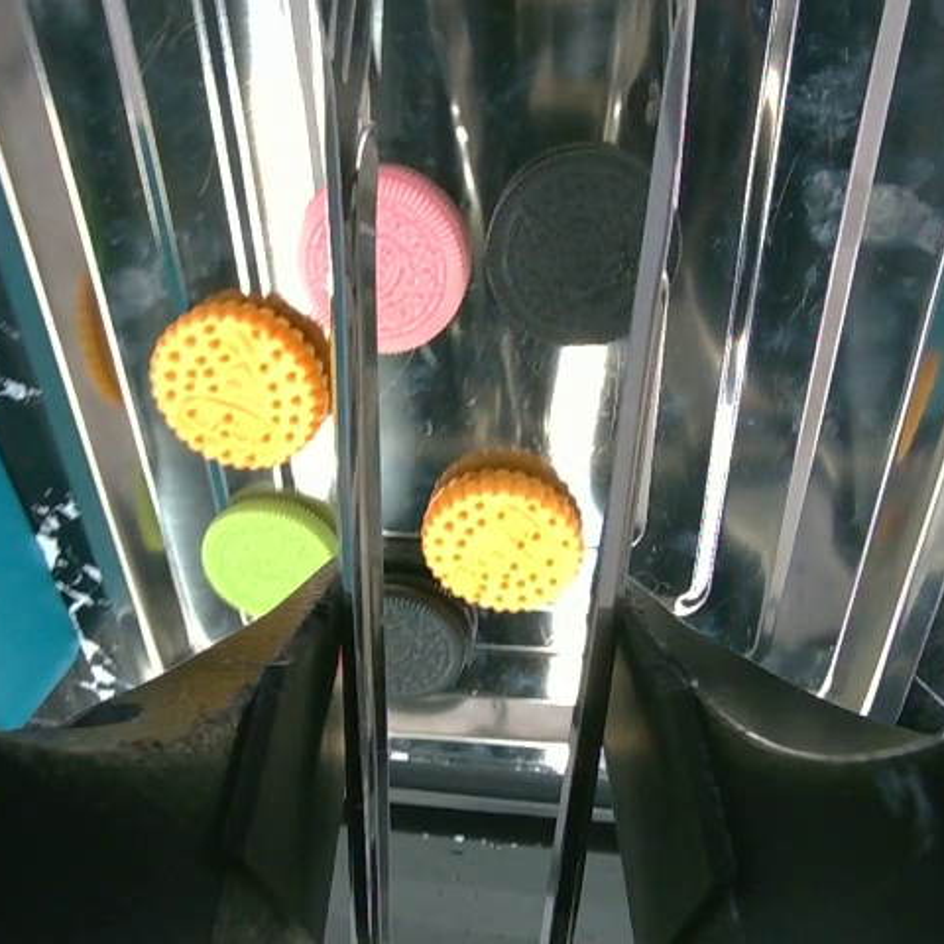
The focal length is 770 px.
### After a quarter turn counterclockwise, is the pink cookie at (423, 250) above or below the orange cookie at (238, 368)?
above

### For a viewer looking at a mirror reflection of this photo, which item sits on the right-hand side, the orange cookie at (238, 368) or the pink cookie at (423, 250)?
the orange cookie

